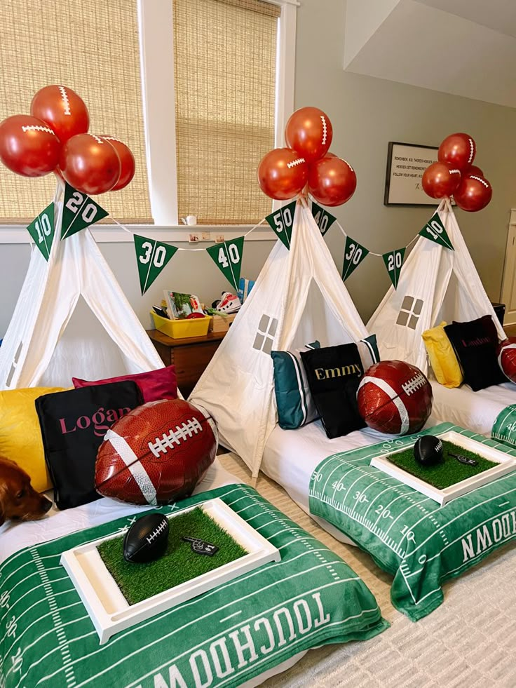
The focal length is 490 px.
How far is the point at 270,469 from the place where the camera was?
253cm

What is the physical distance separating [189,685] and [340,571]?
567 mm

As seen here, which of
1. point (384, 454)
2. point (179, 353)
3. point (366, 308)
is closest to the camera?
point (384, 454)

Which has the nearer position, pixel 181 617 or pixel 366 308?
pixel 181 617

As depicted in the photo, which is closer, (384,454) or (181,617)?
(181,617)

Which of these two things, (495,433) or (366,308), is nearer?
(495,433)

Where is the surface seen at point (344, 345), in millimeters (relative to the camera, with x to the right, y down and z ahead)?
(480, 8, 2715)

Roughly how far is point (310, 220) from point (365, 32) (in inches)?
77.0

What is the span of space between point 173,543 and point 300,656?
1.71ft

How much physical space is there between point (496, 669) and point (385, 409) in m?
1.07

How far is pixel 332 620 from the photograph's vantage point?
4.83 feet

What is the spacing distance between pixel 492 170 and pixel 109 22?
3915mm

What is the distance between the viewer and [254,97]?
12.0 feet

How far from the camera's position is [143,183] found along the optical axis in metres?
3.33

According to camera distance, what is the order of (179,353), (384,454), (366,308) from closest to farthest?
(384,454) < (179,353) < (366,308)

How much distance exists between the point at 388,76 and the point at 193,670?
443 centimetres

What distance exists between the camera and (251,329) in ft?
9.67

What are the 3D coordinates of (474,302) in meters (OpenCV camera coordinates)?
(1.53, -0.29, 3.45)

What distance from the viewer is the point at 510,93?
4.86m

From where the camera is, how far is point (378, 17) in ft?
12.1

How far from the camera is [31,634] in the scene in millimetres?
1312

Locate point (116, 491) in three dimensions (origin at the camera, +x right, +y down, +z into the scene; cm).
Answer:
(-51, 54, 178)

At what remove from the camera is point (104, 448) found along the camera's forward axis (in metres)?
1.84
